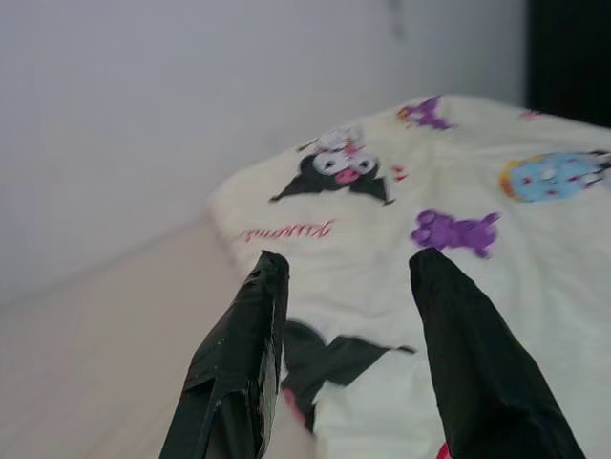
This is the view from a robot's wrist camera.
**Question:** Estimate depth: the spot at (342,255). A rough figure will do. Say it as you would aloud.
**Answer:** Twenty-one inches.

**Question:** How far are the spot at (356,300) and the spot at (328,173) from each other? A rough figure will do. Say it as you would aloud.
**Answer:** Thirteen inches.

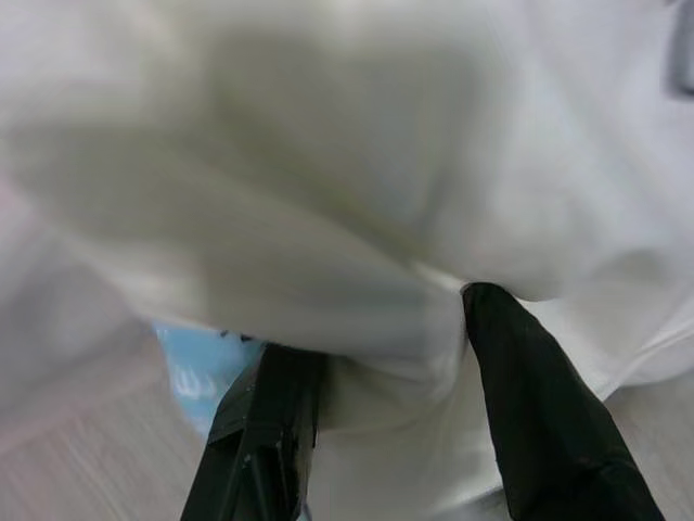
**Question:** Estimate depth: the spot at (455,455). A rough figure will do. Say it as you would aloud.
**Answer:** Four inches.

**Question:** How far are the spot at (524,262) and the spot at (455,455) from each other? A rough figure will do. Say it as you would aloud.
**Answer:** Two inches.

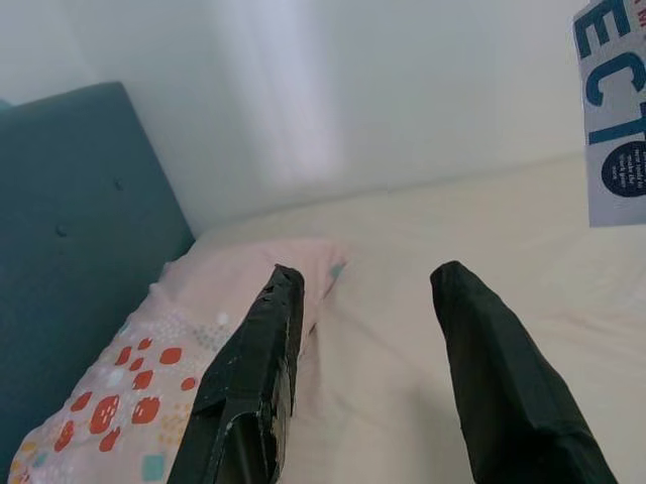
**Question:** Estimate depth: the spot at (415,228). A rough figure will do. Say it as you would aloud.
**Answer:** Thirty-seven inches.

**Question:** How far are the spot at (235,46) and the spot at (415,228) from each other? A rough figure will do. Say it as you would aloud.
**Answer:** Twenty-four inches.

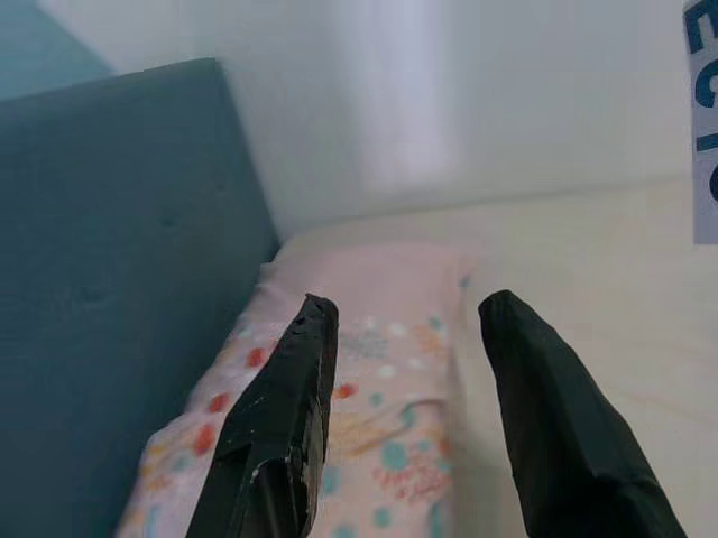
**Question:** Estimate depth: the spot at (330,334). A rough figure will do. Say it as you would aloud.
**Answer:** Four inches.

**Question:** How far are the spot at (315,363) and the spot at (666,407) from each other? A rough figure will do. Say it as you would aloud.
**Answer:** Twenty-five inches.

